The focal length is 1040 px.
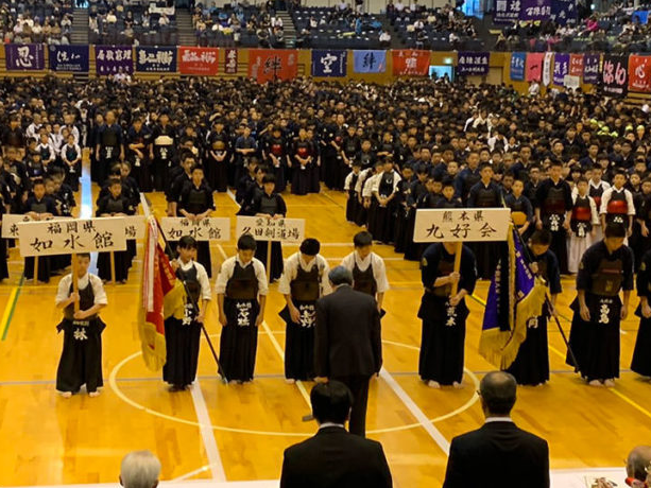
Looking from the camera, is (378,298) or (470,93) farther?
(470,93)

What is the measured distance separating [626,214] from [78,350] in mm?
9444

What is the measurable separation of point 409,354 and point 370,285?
92.4 inches

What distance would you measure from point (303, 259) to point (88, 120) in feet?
64.1

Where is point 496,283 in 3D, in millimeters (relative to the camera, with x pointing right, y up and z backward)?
(1880, -436, -11619)

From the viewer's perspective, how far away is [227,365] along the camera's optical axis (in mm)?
12085

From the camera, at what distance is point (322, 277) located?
1162 cm

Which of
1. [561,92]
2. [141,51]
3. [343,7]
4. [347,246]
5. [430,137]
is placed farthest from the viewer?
[343,7]

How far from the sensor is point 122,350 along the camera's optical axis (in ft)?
43.6

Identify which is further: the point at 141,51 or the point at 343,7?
the point at 343,7

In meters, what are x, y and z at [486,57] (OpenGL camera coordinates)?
(7.36, 8.52, -47.77)

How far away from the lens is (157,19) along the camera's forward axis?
51.0 meters

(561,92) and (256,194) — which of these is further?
(561,92)

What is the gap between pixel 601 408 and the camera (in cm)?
1163

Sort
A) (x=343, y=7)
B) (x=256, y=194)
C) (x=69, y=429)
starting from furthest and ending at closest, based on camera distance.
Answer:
(x=343, y=7), (x=256, y=194), (x=69, y=429)

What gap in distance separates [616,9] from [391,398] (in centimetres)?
4252

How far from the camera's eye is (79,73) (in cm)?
4222

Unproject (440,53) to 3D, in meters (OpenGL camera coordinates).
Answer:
(5.24, 8.73, -47.79)

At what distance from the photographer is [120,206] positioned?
15.8 metres

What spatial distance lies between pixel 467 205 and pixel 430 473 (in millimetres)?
7879

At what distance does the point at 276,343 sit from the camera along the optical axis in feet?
45.9

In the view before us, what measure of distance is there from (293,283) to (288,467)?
5.99 m

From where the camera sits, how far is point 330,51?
45.3 m
